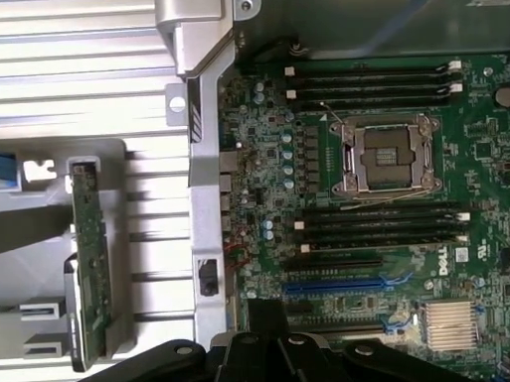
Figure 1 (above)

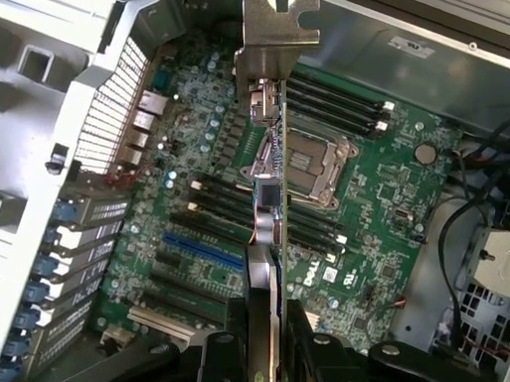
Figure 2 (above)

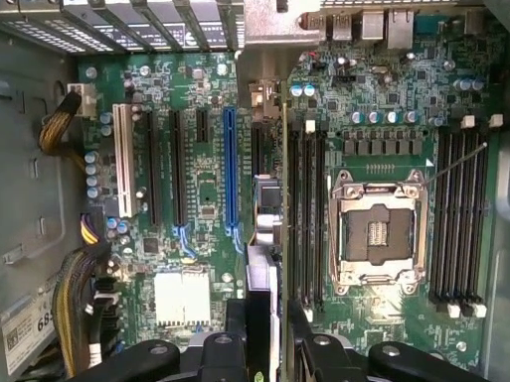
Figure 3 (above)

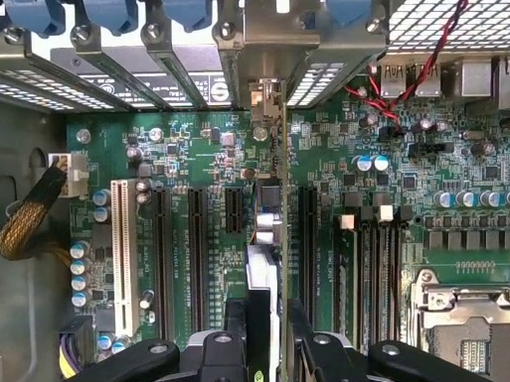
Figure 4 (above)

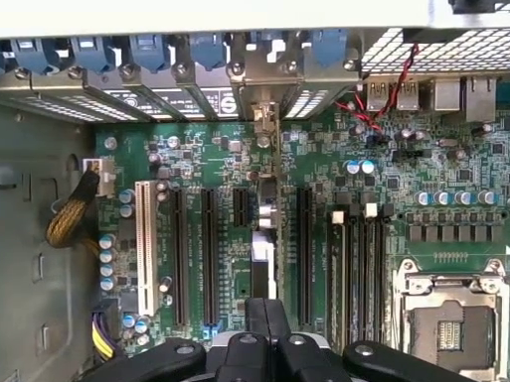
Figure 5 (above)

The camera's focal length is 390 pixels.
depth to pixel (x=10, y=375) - 17.3cm.
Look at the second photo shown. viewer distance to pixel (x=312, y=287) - 39.4cm.
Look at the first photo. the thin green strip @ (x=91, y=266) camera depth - 31.2cm.
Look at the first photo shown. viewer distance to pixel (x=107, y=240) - 36.6cm.
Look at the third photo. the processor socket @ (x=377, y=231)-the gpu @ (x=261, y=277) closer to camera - The gpu.
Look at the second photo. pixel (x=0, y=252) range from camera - 40.4cm.
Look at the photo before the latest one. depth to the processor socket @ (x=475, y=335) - 22.5cm.
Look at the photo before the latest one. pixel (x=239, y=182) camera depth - 21.9cm.
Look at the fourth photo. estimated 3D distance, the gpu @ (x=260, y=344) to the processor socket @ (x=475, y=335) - 15.3cm.
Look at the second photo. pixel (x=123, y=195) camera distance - 35.4cm.
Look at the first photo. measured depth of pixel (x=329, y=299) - 36.5cm.
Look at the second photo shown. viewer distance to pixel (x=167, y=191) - 38.7cm.
